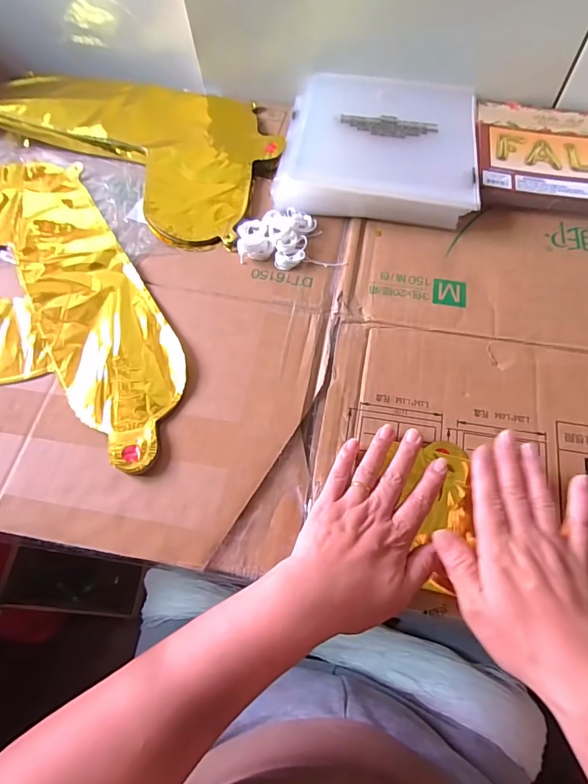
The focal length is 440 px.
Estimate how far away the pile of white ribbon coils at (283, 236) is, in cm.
46.7
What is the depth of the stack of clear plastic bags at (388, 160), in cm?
52.5
